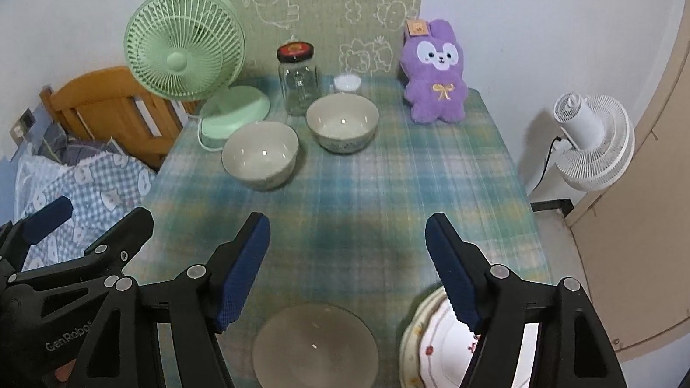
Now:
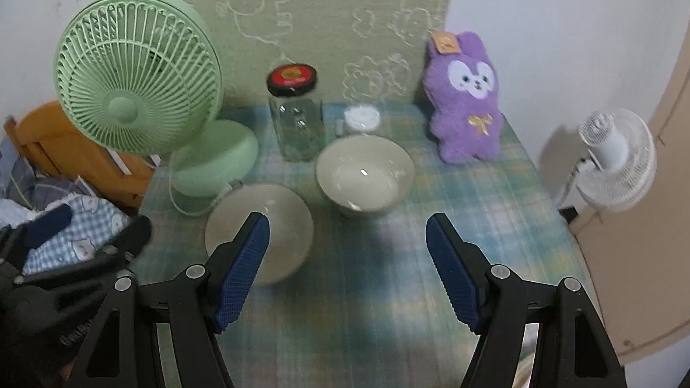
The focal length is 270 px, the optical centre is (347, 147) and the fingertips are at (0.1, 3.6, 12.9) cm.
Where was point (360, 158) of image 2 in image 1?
[342, 110]
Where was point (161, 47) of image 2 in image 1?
[207, 22]
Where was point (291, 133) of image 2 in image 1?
[294, 93]
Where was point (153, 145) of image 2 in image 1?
[194, 90]
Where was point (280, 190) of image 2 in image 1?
[280, 126]
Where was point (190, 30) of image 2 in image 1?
[225, 13]
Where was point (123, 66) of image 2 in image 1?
[178, 33]
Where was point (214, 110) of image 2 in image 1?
[238, 68]
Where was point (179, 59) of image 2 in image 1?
[218, 31]
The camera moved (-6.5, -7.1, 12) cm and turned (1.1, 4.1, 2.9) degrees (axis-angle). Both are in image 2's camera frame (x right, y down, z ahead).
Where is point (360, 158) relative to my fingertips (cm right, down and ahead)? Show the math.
Match in image 1: (342, 110)
Lens distortion: small
Without the rotation = (342, 110) rotated by (-1.1, -4.1, -2.9) degrees = (321, 116)
Disparity in y = 116 - 158 = -42 px
Pixels from centre = 116 - 147 = -31 px
Depth = (focal length * move down - pixels from centre * move ahead) / disparity = (270 * (-7.1) - (-31) * 12) / (-42) = (-1917 - (-372)) / (-42) = -1545 / (-42) = 36.8 cm
Right of the camera: about 1.9 cm
Down from the camera: about 1.6 cm
From the fingertips = (right, down, depth) - fingertips = (1.9, 1.6, 36.8) - (0.1, 3.6, 12.9) = (1.8, -2.0, 23.9) cm
Between the fingers? no
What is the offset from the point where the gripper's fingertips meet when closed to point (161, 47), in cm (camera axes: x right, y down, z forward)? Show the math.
Match in image 1: (207, 22)
Lens distortion: noticeable, but triangulation still works here
Without the rotation = (207, 22) rotated by (-1.1, -4.1, -2.9) degrees = (177, 31)
Disparity in x = 177 - 161 = 16 px
Pixels from centre = 177 - 347 = -170 px
Depth = (focal length * move right - pixels from centre * move ahead) / disparity = (270 * (-6.5) - (-170) * 12) / 16 = (-1755 - (-2040)) / 16 = 285 / 16 = 17.8 cm
Right of the camera: about -15.8 cm
Down from the camera: about -8.5 cm
From the fingertips = (right, down, depth) - fingertips = (-15.8, -8.5, 17.8) - (0.1, 3.6, 12.9) = (-15.9, -12.1, 4.9) cm
Between the fingers? no
